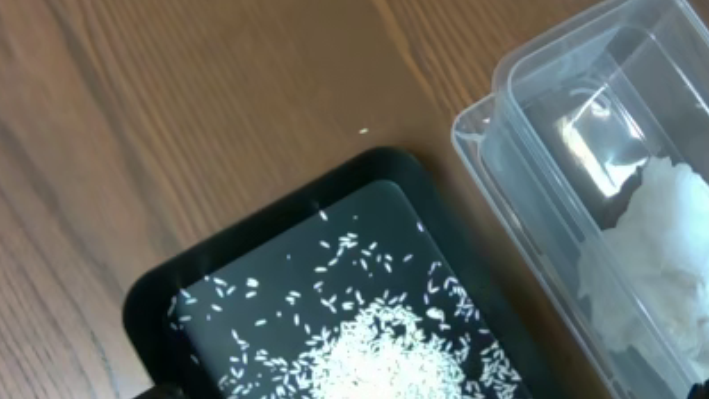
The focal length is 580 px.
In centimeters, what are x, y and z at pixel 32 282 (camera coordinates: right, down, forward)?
(-19.1, 5.0, 37.5)

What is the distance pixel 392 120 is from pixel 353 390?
18.2 centimetres

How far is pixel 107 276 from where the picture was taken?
1.235ft

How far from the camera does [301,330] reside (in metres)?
0.368

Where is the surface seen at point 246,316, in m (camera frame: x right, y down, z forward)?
(-0.065, 0.072, 0.370)

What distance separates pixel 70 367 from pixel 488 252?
0.869 ft

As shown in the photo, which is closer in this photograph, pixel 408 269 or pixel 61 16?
pixel 408 269

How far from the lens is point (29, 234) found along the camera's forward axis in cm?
38.2

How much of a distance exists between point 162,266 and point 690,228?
330 millimetres

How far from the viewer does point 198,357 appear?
36.4 cm

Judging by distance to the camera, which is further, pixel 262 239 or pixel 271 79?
pixel 271 79

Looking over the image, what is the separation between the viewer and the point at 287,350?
14.37 inches

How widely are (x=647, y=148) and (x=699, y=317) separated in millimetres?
123

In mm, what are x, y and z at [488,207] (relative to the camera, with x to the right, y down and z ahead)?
(93, 6, 391)

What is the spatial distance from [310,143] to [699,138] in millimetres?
260

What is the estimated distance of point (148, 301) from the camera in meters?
0.357

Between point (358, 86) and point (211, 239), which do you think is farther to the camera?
point (358, 86)

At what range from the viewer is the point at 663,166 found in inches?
14.81

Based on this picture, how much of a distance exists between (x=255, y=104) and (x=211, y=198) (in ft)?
0.233

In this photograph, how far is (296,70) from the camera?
0.413 meters

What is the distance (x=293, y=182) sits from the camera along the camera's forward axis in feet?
1.292
